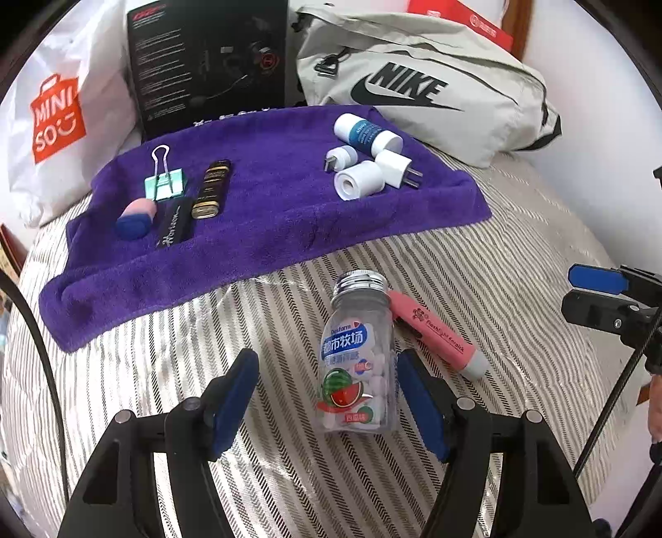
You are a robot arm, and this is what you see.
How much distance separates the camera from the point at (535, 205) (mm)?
260
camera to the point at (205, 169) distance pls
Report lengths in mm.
220
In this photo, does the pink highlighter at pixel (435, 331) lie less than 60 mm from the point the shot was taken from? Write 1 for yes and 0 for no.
0
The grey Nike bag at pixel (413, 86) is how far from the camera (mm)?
228
